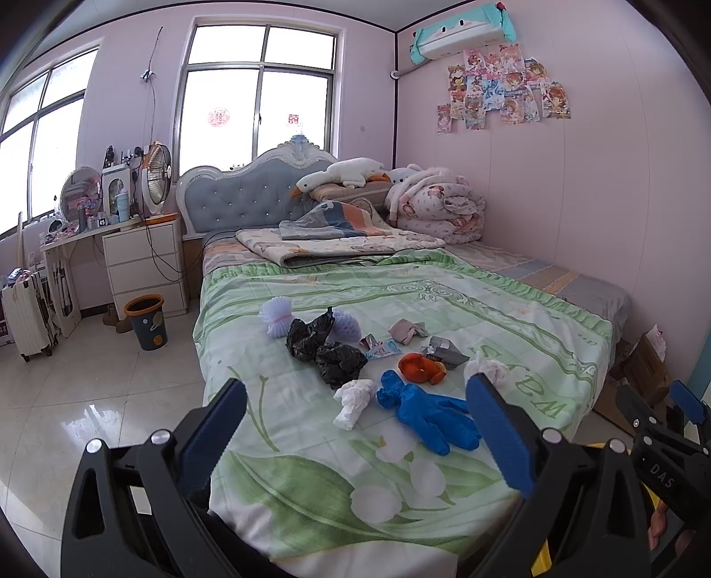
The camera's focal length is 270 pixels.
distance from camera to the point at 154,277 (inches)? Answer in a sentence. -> From where the picture was taken, the point at 154,277 is about 59.0 in away.
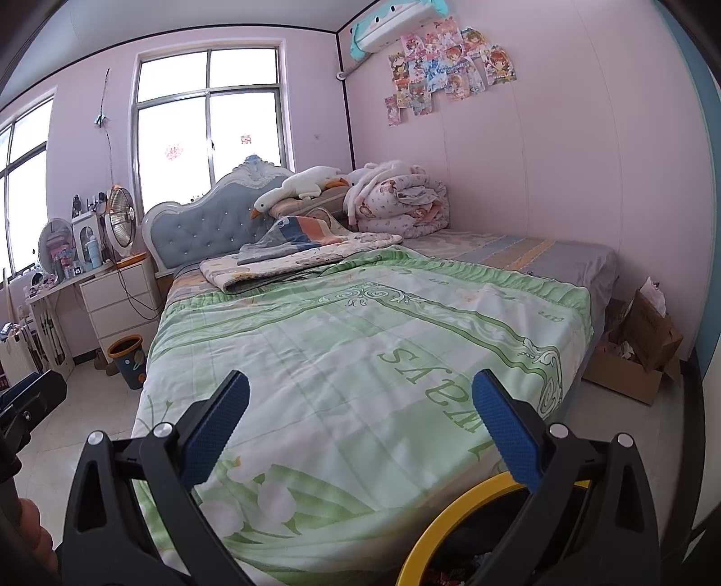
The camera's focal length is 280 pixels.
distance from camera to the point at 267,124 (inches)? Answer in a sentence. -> From where the picture was taken, the point at 267,124 is about 87.4 in away.
